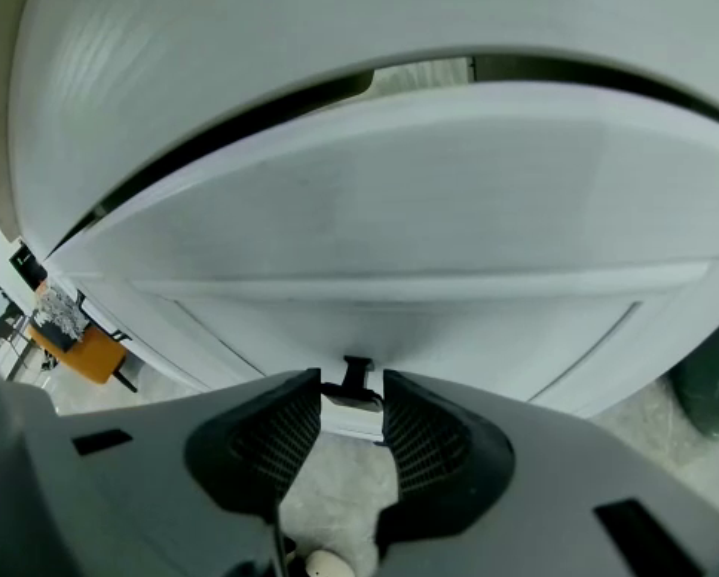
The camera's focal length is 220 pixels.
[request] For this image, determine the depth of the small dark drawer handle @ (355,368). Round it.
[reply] 0.12 m.
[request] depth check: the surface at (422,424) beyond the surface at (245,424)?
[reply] Yep.
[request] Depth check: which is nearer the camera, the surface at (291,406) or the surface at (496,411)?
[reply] I'd say the surface at (496,411).
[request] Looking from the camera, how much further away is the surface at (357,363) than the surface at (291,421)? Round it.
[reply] The surface at (357,363) is farther by 0.03 m.
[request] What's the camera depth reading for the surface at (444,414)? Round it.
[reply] Roughly 0.07 m from the viewpoint.
